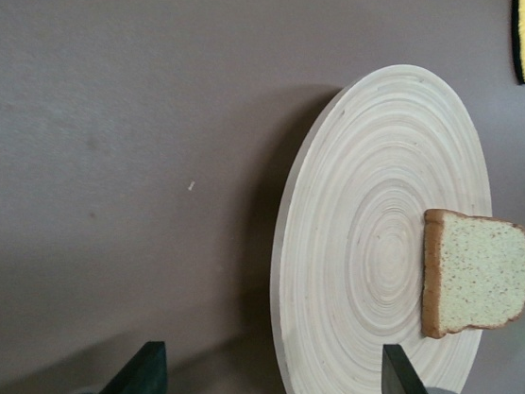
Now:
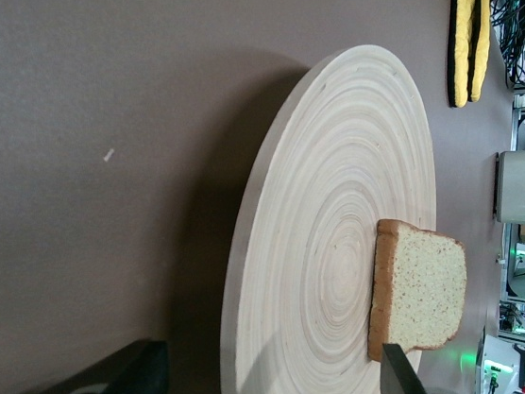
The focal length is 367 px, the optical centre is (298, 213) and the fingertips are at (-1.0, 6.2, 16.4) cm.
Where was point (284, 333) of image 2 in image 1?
[330, 307]
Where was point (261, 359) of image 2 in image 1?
[307, 324]
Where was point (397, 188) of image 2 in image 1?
[444, 179]
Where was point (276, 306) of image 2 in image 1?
[320, 286]
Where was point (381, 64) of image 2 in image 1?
[403, 77]
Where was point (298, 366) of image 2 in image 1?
[348, 335]
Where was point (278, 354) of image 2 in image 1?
[325, 323]
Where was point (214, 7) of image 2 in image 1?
[262, 62]
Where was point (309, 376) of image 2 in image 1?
[359, 345]
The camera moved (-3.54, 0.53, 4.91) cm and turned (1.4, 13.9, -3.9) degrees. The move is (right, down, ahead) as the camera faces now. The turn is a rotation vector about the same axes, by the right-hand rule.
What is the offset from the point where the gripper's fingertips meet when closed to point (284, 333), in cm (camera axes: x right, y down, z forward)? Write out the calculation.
Match in image 1: (330, 307)
Lens distortion: small
Without the rotation = (330, 307) rotated by (-1.4, -13.9, 3.9) degrees = (233, 317)
Shift in x = 233 − 284 = -51 px
Pixels from centre = 233 − 298 = -65 px
Depth = (focal length × move right − pixels from centre × move ahead) / shift = (367 × (-3.54) − (-65) × 4.91) / (-51) = (-1299.18 − (-319.15)) / (-51) = -980.03 / (-51) = 19.2 cm
Right of the camera = (x − centre x) × depth / focal length = (284 − 298) × 19.2 / 367 = -0.7 cm
Down from the camera = (y − centre y) × depth / focal length = (333 − 213) × 19.2 / 367 = 6.3 cm
From the fingertips = (right, down, depth) − fingertips = (-0.7, 6.3, 19.2) − (-1.0, 6.2, 16.4) = (0.3, 0.1, 2.8) cm
Between the fingers? no
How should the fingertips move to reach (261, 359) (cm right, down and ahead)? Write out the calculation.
Match in image 1: (307, 324)
Lens distortion: small
Without the rotation = (307, 324) rotated by (-1.4, -13.9, 3.9) degrees = (208, 334)
Shift in x = 208 − 261 = -53 px
Pixels from centre = 208 − 298 = -90 px
Depth = (focal length × move right − pixels from centre × move ahead) / shift = (367 × (-3.54) − (-90) × 4.91) / (-53) = (-1299.18 − (-441.9)) / (-53) = -857.28 / (-53) = 16.2 cm
Right of the camera = (x − centre x) × depth / focal length = (261 − 298) × 16.2 / 367 = -1.6 cm
Down from the camera = (y − centre y) × depth / focal length = (359 − 213) × 16.2 / 367 = 6.4 cm
From the fingertips = (right, down, depth) − fingertips = (-1.6, 6.4, 16.2) − (-1.0, 6.2, 16.4) = (-0.6, 0.2, -0.2) cm
Between the fingers? yes
